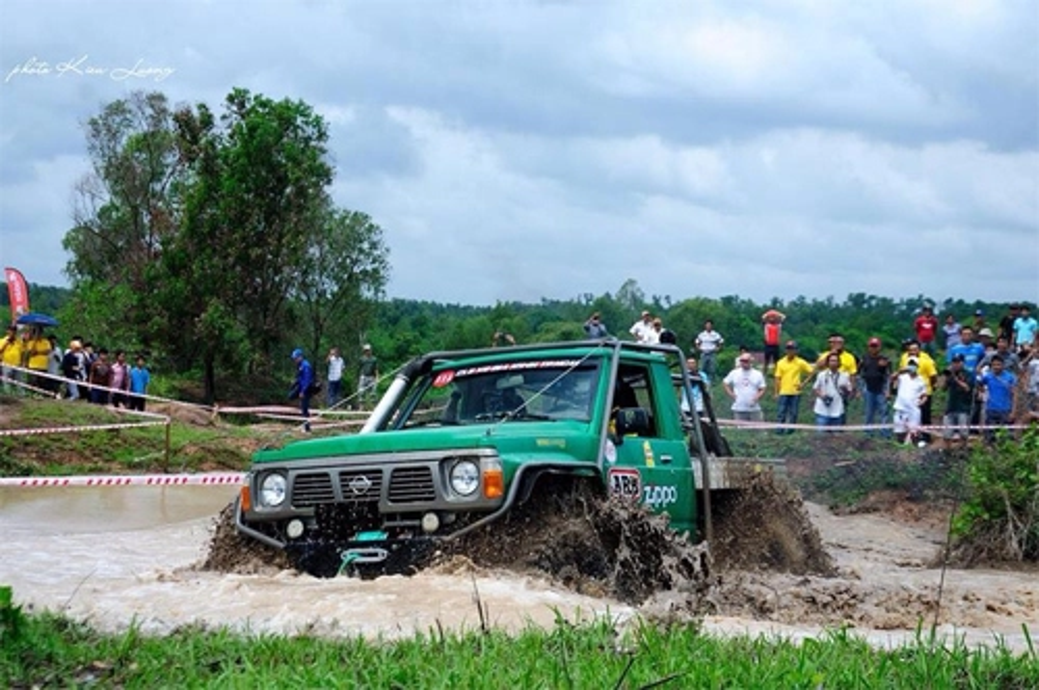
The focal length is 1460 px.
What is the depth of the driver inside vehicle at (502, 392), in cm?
946.9
